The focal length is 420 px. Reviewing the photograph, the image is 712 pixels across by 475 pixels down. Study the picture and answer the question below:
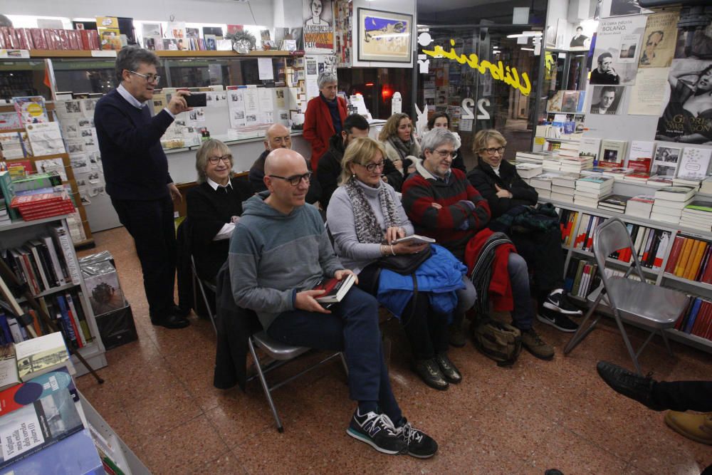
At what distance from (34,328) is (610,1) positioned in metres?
4.43

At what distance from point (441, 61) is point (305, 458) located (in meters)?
6.20

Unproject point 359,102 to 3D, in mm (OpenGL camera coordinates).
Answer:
(61, 2110, -6605)

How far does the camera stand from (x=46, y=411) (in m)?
1.09

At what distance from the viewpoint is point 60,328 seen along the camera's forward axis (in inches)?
96.5

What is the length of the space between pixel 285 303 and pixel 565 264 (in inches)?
90.6

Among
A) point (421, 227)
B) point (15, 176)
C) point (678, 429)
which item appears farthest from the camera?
point (15, 176)

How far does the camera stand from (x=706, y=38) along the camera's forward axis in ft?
8.96

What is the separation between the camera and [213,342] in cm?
287

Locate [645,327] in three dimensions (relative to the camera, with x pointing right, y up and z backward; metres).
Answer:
(1.98, -0.62, -2.88)

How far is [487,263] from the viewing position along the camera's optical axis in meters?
2.62

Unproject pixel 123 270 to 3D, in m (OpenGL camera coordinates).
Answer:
(-2.19, -0.32, -3.97)

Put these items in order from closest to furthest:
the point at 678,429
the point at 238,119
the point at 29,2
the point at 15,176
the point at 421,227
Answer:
the point at 678,429
the point at 421,227
the point at 15,176
the point at 29,2
the point at 238,119

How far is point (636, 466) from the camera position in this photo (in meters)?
1.91

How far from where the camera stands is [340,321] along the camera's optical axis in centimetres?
202

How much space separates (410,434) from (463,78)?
5.91 meters

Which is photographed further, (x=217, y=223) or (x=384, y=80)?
(x=384, y=80)

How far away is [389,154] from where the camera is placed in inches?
150

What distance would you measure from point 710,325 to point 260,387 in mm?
2742

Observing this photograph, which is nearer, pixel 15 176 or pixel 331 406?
pixel 331 406

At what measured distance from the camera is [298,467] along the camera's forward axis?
75.1 inches

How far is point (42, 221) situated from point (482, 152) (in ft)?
9.45
